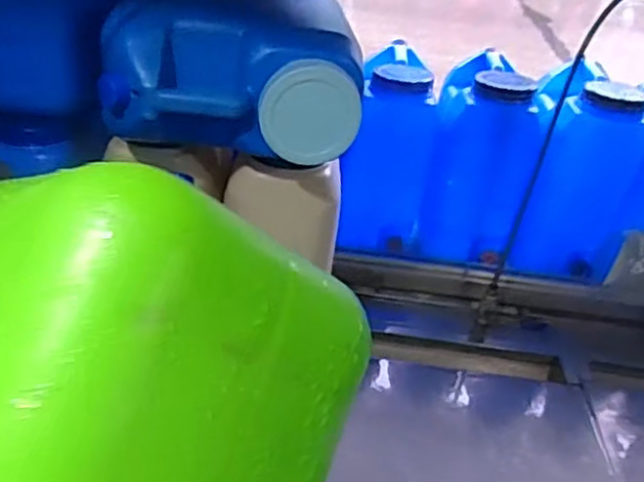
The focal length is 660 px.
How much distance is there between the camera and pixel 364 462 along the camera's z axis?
1.09 metres

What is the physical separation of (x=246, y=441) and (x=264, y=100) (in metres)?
0.64

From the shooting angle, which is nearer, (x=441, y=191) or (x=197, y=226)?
(x=197, y=226)

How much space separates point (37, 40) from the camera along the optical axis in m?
0.88

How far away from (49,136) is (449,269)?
91.9cm

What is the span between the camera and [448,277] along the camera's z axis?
4.988 feet

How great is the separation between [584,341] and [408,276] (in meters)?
0.39

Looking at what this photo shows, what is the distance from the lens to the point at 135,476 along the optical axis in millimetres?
204

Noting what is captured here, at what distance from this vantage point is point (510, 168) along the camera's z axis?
147.3 cm

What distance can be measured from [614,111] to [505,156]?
0.22m

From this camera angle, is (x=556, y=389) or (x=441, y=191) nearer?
(x=556, y=389)

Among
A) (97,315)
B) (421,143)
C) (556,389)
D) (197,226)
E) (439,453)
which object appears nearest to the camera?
(97,315)

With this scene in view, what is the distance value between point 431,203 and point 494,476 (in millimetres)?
657

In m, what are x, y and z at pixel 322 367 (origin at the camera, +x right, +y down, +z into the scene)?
(0.000, 0.052, 0.265)

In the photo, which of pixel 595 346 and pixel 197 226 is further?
pixel 595 346

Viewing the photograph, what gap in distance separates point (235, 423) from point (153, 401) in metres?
0.04

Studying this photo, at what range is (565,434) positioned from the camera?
1.18 metres

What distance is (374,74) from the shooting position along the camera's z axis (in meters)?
1.41

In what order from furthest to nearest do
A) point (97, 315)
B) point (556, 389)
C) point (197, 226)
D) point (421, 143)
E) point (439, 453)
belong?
point (421, 143) > point (556, 389) > point (439, 453) > point (197, 226) > point (97, 315)

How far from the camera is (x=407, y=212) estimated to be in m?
1.55

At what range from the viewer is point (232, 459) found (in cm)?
23.3

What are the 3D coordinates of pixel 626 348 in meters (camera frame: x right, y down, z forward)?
(0.602, 0.217, 1.359)

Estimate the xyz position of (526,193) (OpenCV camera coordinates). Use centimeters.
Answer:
(44.1, -10.0, 149.4)
